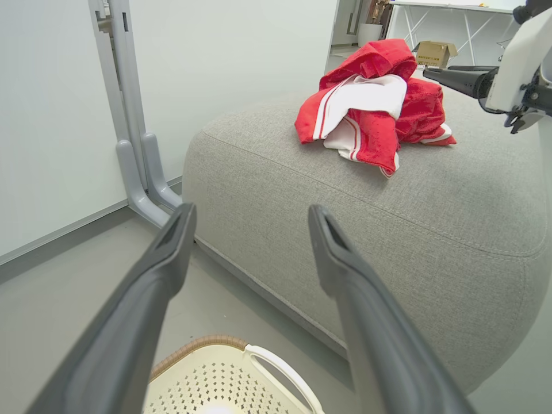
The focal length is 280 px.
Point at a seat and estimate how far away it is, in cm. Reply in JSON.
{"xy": [393, 195], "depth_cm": 33.4}
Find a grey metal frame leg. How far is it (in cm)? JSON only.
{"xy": [138, 141], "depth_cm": 70.2}
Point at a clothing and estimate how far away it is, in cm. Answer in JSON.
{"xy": [369, 110], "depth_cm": 34.5}
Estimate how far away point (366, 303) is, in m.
0.069
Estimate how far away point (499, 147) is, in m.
0.429
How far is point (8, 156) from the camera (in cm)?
50.4
